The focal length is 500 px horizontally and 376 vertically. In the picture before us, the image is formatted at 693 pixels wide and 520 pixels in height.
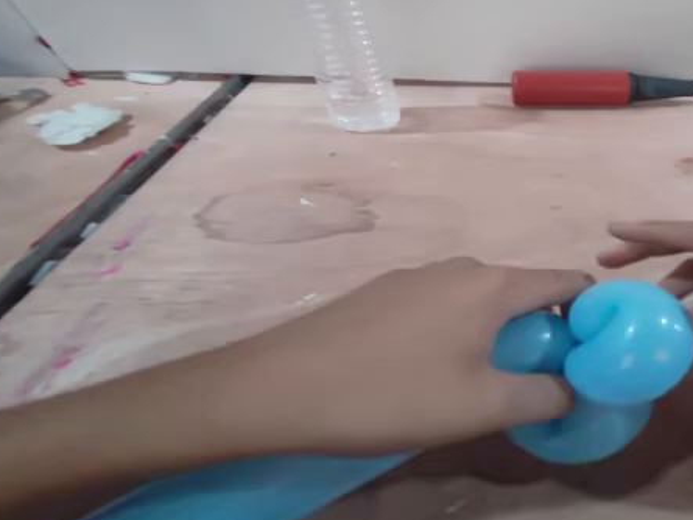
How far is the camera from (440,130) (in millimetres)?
465

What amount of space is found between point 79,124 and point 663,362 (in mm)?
541

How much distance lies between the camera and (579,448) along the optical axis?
0.199 metres

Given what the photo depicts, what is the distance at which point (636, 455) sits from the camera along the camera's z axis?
218mm

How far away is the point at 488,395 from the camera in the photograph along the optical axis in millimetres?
164

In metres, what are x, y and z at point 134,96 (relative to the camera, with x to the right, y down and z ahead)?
(-0.200, -0.221, 0.595)

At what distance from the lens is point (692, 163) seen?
36.1cm

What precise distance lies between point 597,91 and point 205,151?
36.3cm

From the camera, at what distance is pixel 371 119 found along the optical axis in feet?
1.549

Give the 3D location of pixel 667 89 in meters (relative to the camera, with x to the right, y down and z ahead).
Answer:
(0.310, -0.228, 0.419)

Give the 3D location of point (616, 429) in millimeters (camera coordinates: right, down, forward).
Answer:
(102, 90, 189)

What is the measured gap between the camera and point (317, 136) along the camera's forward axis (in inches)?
19.12

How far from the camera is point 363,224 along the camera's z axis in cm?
37.9

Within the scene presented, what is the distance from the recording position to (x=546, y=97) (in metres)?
0.452
